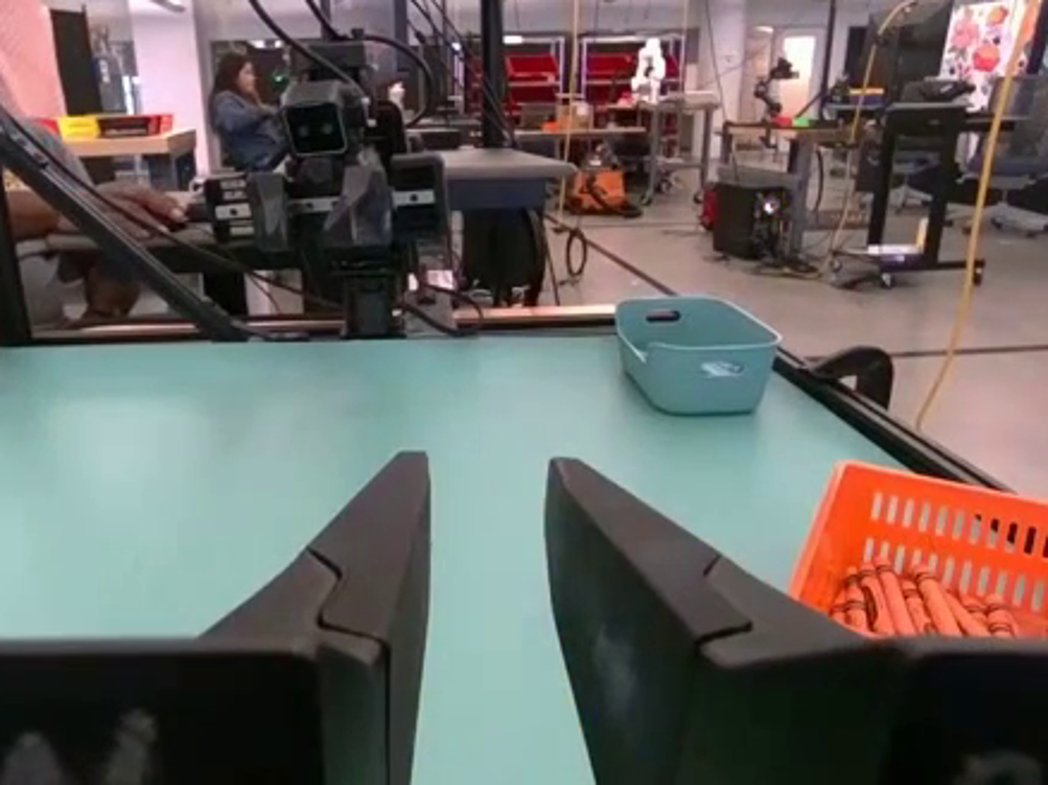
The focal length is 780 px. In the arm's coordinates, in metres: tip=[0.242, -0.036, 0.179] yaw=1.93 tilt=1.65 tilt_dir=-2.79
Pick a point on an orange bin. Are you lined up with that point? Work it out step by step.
Orange bin: at (1025, 549)
Spot straight below the gripper: below the picture
Offset right in the picture ≈ 0.280 m
Offset up in the picture ≈ 0.230 m
Picture right, in the arm's axes = (cos(yaw), sin(yaw)) = (cos(1.93), sin(1.93)) = (-0.352, 0.936)
Picture up, in the arm's axes = (-sin(yaw), cos(yaw)) = (-0.936, -0.352)
Move = offset right * picture right + offset up * picture up = 0.280 * (-0.352, 0.936) + 0.230 * (-0.936, -0.352) = (-0.314, 0.181) m
Target = tip + move = (0.242, -0.036) + (-0.314, 0.181) = (-0.072, 0.145) m
Length of the move = sqrt((-0.314)^2 + 0.181^2) = 0.362 m
Lined up (within 0.02 m)? 0.362 >= 0.02, so no
